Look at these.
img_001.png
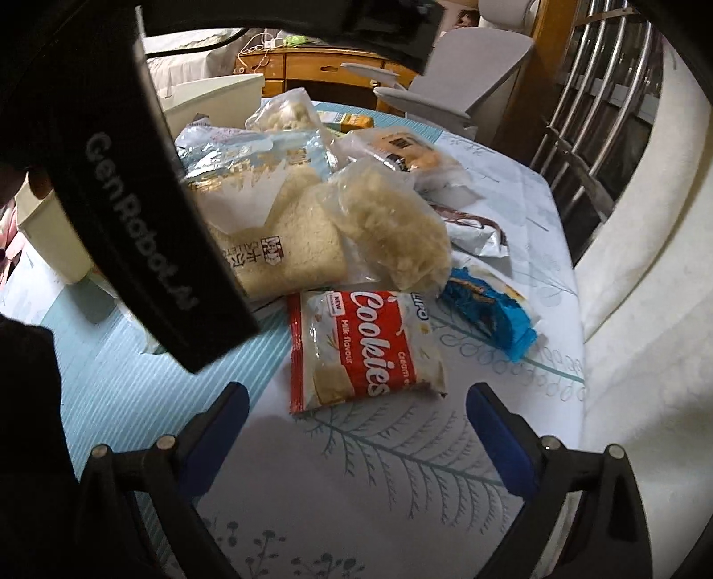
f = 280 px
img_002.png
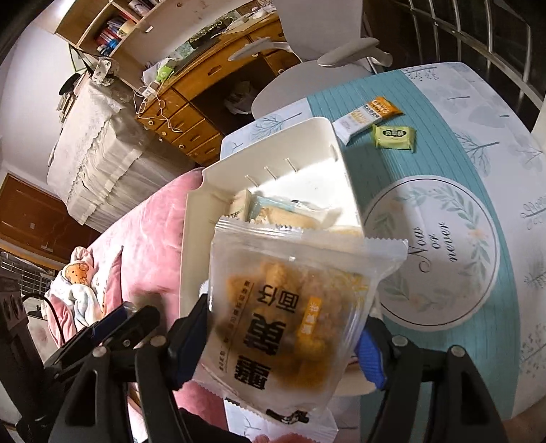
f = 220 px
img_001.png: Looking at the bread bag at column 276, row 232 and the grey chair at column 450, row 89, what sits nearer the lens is the bread bag.
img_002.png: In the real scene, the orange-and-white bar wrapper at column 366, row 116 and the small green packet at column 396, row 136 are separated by 7 centimeters, point to point.
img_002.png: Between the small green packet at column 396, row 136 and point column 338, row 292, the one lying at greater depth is the small green packet at column 396, row 136.
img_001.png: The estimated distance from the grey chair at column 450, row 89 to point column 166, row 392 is 92 centimeters.
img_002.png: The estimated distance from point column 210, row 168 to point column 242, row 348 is 30 centimeters.
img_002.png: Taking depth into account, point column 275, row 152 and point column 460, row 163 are 29 centimeters apart.
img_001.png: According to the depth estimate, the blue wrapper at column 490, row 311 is 16 centimeters from the camera.
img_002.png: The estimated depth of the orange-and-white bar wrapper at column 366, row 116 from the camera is 32 centimeters.
